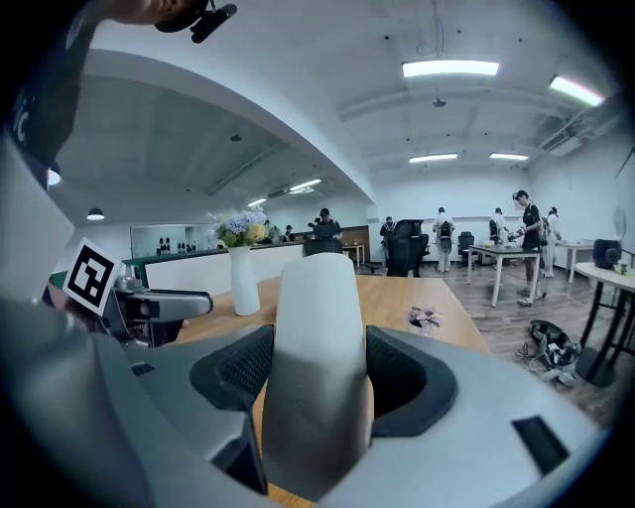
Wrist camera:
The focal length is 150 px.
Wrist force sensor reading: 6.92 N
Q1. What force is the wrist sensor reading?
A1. The wrist force sensor reads 6.92 N.

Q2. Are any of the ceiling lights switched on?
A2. Yes, several are on.

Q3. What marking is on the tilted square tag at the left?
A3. A black and white blocky code pattern

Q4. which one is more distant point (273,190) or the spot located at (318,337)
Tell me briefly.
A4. point (273,190)

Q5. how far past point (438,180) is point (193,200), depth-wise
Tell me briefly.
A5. About 0.93m further away.

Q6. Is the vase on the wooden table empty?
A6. No, the vase has flowers in it.

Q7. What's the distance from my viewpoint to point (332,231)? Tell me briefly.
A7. 1.49m or so.

